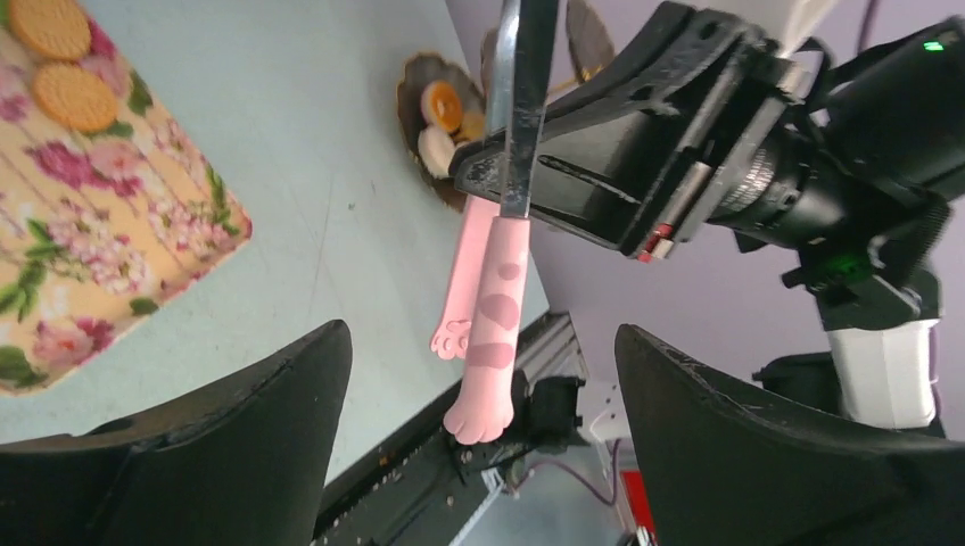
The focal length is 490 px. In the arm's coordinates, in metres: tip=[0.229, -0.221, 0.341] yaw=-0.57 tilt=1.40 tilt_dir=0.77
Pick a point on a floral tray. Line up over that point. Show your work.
Floral tray: pixel (122, 216)
Going straight down, the gripper lands at: (108, 415)
Gap right in the image ≈ -0.029 m (measured parallel to the ground, though from here the point appears right of the landing spot)
Gap up in the image ≈ 0.143 m
Image right, in the arm's axes = (cos(yaw), sin(yaw)) = (cos(-0.57), sin(-0.57)) = (0.842, -0.540)
Image up, in the arm's axes = (-sin(yaw), cos(yaw)) = (0.540, 0.842)
Move = gap right * image right + gap up * image up = -0.029 * (0.842, -0.540) + 0.143 * (0.540, 0.842) = (0.053, 0.136) m
New position = tip + move = (0.229, -0.221) + (0.053, 0.136) = (0.282, -0.085) m
Length of the move = sqrt(0.053^2 + 0.136^2) = 0.146 m
Lined up before moving (within 0.02 m)? 0.146 >= 0.02, so no
